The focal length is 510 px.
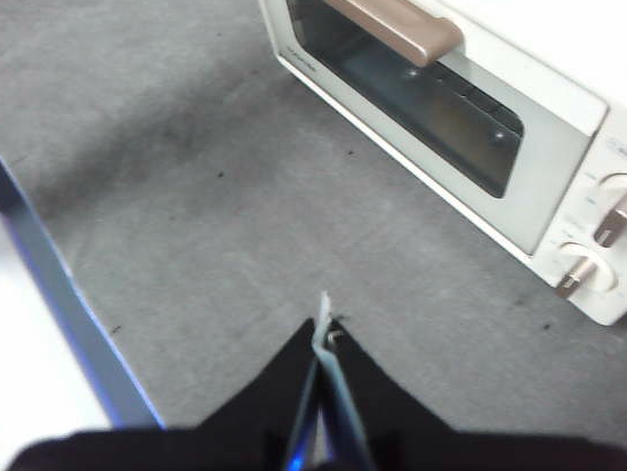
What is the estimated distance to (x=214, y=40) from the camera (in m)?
0.550

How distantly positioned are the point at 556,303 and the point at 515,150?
5.21 inches

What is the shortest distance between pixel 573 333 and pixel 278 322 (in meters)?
0.216

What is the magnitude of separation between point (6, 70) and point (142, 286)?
331mm

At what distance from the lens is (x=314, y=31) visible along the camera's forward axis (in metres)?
0.450

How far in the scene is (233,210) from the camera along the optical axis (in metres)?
0.452

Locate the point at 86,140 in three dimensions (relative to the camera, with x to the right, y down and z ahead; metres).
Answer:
(-0.223, -0.094, 0.511)

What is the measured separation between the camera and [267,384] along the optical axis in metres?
0.094

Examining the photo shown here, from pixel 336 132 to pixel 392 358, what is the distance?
21.3 centimetres

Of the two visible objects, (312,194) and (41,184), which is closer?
(312,194)

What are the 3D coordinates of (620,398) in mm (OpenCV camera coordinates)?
(206, 109, 344)

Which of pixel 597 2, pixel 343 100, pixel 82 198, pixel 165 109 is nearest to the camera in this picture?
pixel 597 2

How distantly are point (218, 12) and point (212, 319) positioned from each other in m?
0.352

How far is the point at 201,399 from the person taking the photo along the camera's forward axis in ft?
1.255

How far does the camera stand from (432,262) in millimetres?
405

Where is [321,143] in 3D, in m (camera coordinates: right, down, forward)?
(0.007, -0.085, 0.472)

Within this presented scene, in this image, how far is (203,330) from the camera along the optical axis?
40.6 centimetres

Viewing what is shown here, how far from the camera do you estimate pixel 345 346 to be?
0.111m

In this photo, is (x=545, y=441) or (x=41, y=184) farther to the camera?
(x=41, y=184)

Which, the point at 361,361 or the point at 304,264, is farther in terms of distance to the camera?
the point at 304,264

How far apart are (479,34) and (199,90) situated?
0.336 metres

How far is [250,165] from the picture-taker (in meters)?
0.471

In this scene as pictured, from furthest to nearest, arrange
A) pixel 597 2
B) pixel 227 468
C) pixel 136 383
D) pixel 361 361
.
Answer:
pixel 136 383, pixel 597 2, pixel 361 361, pixel 227 468
